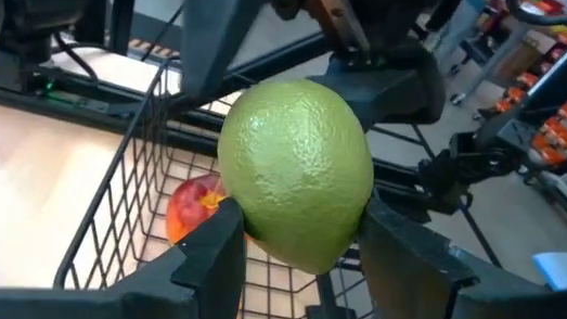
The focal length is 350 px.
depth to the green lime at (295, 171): 0.091 m.
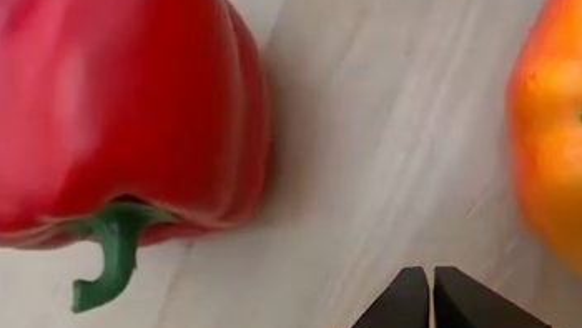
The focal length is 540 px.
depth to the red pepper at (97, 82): 0.120 m.
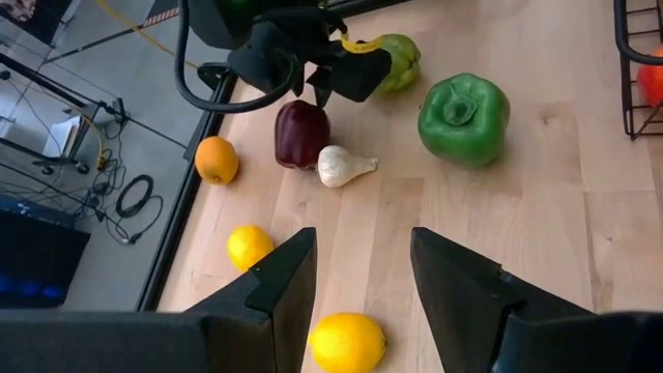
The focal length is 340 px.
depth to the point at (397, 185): 0.373 m.
